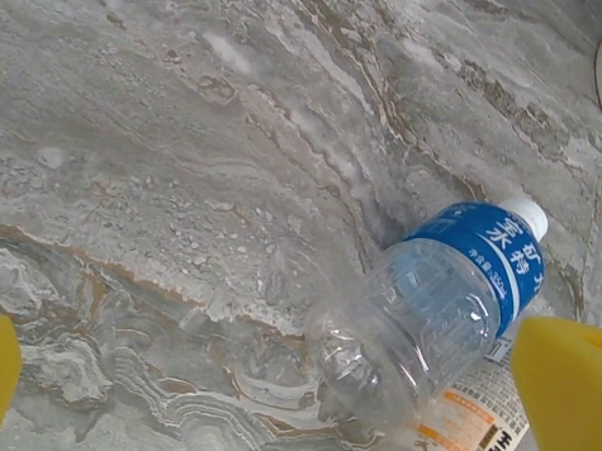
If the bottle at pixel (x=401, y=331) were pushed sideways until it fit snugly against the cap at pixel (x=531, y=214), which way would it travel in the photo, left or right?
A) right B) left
A
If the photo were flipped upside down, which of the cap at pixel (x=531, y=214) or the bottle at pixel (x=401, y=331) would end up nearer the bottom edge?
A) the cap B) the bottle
A
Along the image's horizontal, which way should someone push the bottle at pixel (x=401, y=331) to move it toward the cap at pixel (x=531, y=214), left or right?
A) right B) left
A
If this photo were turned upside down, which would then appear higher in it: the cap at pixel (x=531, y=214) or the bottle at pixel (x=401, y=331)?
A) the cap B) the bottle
B
